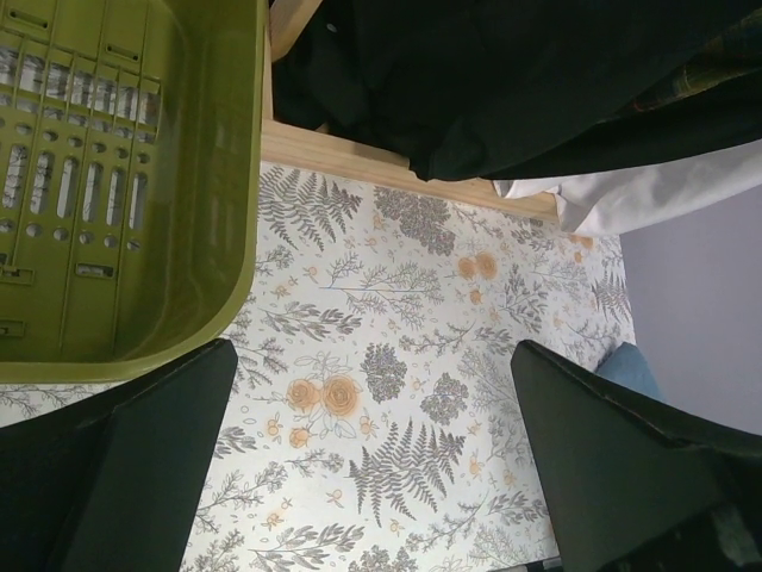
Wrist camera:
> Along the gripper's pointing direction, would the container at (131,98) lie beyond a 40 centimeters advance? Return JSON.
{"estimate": false}
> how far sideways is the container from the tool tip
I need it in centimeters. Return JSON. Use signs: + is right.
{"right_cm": -21.1}
